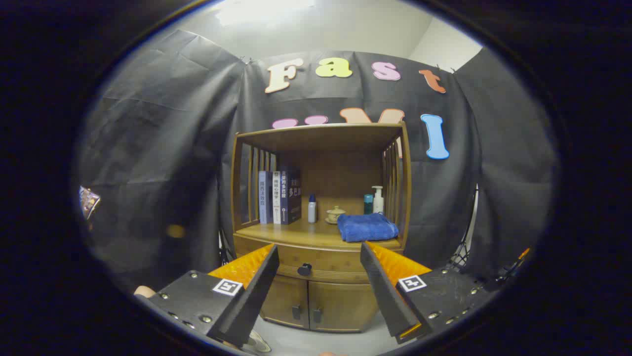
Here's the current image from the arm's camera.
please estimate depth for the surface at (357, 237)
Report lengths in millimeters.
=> 426
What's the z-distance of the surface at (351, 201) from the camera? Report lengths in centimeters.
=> 75.3
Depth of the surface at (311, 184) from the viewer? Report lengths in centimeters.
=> 79.4
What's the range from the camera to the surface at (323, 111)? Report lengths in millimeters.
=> 813
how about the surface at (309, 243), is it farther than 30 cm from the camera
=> Yes
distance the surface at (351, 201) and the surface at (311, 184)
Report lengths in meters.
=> 0.216
